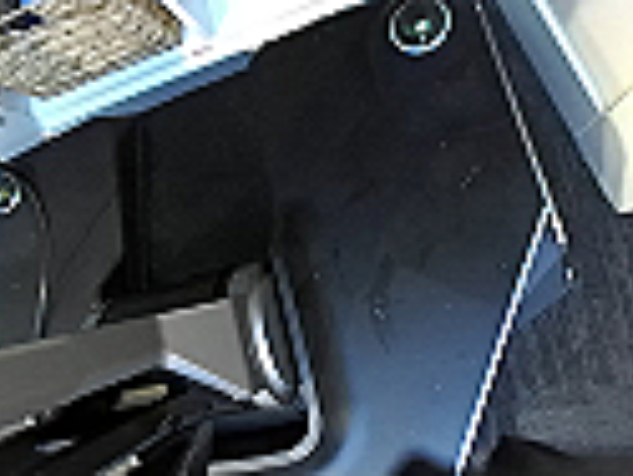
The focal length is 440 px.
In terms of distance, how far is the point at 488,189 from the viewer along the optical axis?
1.285 feet

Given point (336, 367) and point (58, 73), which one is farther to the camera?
point (58, 73)

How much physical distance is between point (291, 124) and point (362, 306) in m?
0.198

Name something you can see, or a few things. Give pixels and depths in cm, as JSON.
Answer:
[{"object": "woven basket", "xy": [53, 37], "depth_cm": 60.7}]

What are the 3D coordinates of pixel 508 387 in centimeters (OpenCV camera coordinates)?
(27.1, 21.2, 64.9)

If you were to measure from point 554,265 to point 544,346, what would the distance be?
0.286m

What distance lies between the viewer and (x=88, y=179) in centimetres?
52.1

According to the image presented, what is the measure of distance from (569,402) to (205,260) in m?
0.526

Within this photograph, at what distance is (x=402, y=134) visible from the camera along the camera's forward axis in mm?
419

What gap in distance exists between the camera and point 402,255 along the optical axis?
15.82 inches

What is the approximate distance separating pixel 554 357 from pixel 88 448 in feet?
2.031

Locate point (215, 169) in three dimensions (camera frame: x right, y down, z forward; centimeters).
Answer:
(-11.9, -8.0, 51.0)

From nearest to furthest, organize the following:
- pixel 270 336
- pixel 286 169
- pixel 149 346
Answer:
1. pixel 149 346
2. pixel 270 336
3. pixel 286 169

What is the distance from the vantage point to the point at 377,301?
0.401m

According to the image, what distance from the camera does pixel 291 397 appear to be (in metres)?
0.372

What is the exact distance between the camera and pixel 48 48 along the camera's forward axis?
625 millimetres

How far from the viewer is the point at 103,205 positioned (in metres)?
0.509

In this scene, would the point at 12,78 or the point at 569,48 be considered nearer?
the point at 569,48
